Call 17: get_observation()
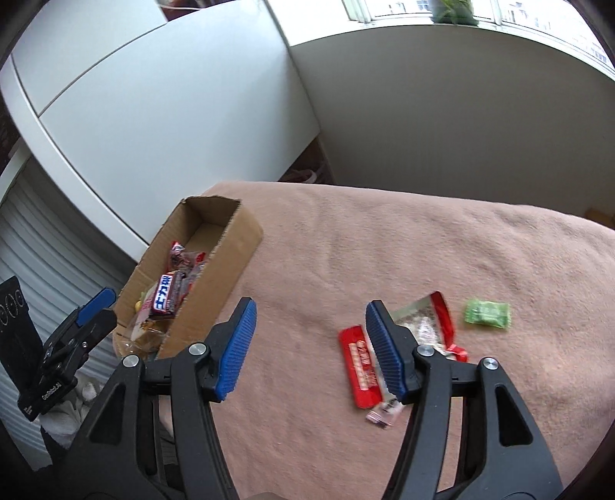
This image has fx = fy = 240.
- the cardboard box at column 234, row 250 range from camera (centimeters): 27.1
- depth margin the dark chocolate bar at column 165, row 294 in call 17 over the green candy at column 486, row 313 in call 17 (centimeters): 6.7
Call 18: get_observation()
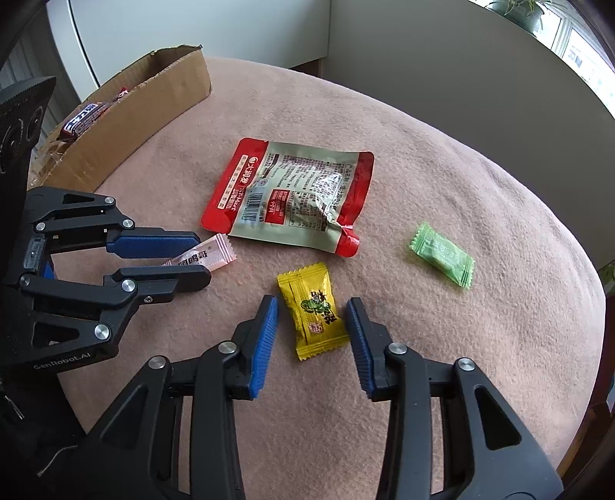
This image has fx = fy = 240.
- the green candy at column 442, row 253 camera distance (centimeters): 12.5
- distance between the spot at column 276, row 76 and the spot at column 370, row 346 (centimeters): 29.1
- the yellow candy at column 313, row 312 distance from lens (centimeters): 11.5
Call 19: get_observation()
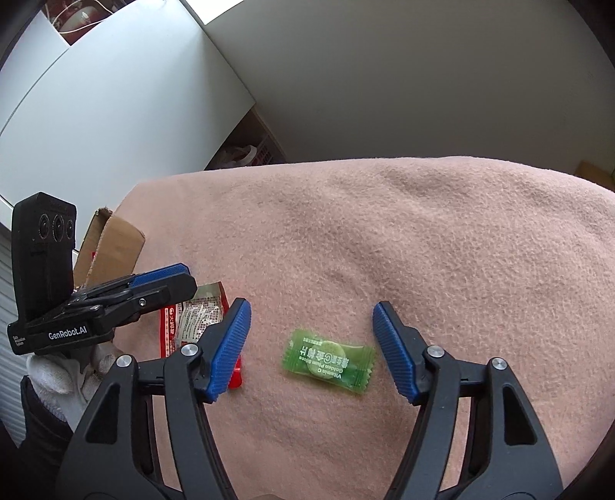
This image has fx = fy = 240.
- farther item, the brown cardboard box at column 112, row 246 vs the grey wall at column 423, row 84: grey wall
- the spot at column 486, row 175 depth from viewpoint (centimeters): 11.5
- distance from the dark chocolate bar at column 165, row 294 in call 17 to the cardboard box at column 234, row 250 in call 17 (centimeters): 9.7
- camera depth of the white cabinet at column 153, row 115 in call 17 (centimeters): 32.0
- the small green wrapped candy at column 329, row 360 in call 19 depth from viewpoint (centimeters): 11.1
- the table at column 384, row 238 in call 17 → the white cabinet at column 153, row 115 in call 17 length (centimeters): 43.8
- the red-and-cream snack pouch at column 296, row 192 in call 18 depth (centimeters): 13.6
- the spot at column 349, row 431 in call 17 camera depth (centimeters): 14.8
